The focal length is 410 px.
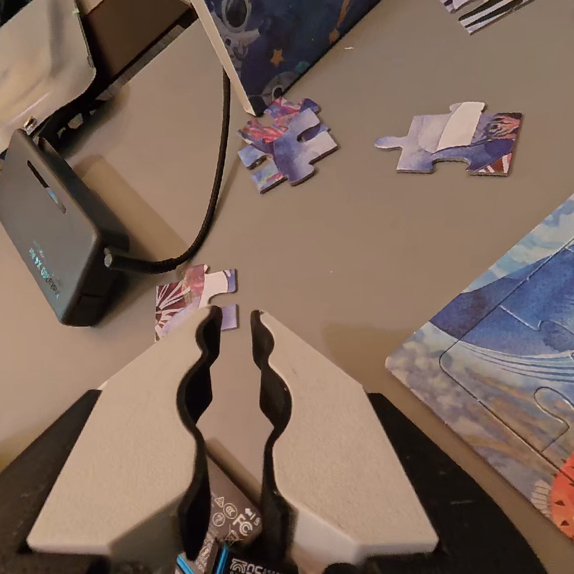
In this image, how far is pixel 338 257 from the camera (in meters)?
0.206

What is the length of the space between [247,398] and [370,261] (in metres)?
0.086

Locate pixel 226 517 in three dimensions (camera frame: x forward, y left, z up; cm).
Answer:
(14.7, 2.5, -9.3)

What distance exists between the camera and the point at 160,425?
0.080 m

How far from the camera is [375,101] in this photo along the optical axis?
246mm

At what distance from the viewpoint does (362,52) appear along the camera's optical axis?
26.6 cm

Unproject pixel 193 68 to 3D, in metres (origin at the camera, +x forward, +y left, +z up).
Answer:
(0.304, 0.067, 0.145)

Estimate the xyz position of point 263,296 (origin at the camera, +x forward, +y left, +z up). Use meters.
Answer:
(0.206, 0.013, -0.007)

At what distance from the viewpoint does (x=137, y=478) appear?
0.219ft

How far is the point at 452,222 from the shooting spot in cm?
20.0

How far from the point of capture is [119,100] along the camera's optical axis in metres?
0.313

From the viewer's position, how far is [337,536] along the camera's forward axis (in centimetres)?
6.1

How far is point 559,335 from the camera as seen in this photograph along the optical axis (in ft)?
0.541
